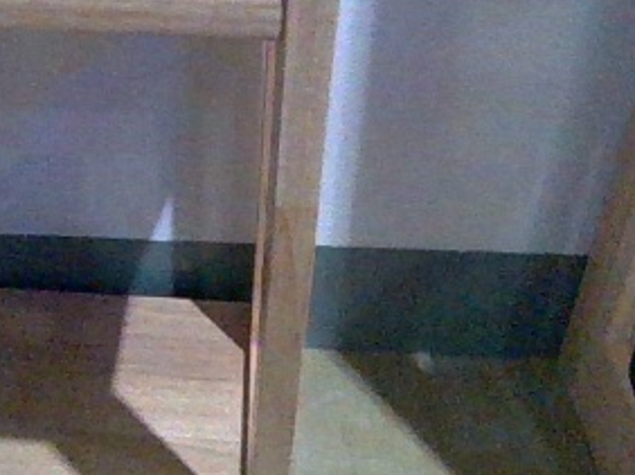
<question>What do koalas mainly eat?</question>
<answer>Koalas mainly eat eucalyptus leaves.</answer>
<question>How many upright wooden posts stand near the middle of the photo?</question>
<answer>Just one</answer>
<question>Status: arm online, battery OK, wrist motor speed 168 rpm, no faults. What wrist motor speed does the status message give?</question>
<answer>168 rpm</answer>
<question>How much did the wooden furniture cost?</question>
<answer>Can't tell from the photo</answer>
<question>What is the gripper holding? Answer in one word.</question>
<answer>Nothing</answer>
<question>Is distance camera to the point at (x=408, y=104) smaller than 100cm?</question>
<answer>Yes</answer>
